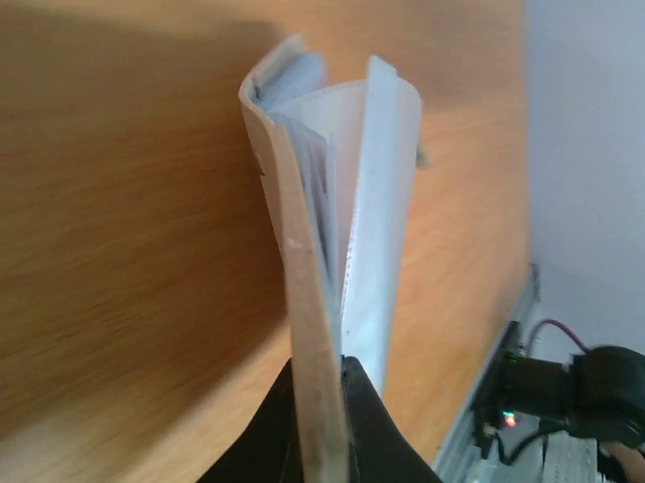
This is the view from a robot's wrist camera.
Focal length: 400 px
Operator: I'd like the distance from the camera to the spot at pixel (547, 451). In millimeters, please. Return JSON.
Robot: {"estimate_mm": 775}
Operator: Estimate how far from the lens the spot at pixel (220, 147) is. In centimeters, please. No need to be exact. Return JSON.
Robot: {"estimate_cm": 14}
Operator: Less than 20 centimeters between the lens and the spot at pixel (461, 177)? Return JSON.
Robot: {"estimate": false}
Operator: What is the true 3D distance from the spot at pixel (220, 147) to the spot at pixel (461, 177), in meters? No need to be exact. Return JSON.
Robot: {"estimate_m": 0.28}
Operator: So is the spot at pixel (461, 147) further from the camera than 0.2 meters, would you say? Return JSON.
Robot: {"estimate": true}
